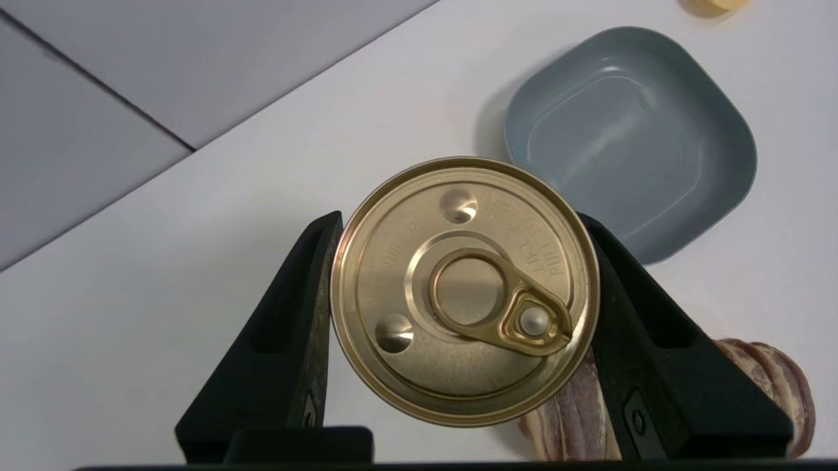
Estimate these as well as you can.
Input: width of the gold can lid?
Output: 6.3 centimetres
